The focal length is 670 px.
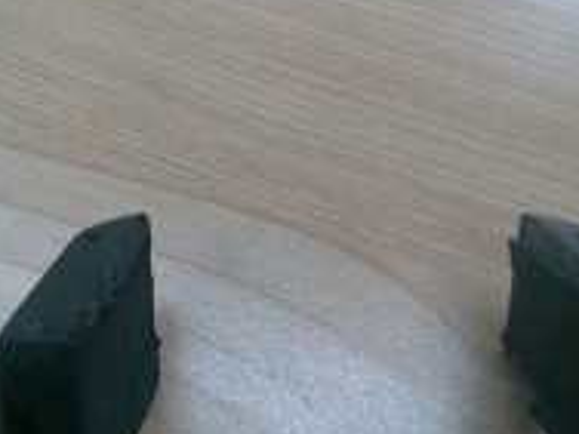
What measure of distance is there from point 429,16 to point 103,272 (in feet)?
0.343

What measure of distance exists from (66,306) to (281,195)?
0.208 feet

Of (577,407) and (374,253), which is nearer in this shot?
(577,407)

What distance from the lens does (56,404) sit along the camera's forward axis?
0.062 m

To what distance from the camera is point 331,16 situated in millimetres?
149

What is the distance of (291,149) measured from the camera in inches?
5.13

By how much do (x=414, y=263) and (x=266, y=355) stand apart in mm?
31

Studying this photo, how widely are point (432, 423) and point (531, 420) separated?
0.015 m

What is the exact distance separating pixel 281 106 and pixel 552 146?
0.176 feet

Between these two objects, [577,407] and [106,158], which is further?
[106,158]

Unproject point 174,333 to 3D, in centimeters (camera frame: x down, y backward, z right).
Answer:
(1.9, -11.0, -1.9)

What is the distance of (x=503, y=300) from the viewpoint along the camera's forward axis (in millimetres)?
115

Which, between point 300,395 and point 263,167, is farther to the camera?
point 263,167

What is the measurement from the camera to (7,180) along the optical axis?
12.6cm

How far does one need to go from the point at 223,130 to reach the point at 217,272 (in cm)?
3.1

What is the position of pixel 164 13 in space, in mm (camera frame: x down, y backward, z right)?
(-45, -149, -28)

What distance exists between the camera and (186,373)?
10.7cm

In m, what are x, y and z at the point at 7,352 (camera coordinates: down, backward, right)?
(0.012, -0.061, -0.026)

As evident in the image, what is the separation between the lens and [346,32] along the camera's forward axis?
147 millimetres

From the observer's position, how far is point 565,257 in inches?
3.25

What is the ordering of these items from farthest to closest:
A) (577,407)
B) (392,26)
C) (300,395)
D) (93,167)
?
1. (392,26)
2. (93,167)
3. (300,395)
4. (577,407)

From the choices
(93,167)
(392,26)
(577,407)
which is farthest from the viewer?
(392,26)

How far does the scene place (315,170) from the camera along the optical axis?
0.128m
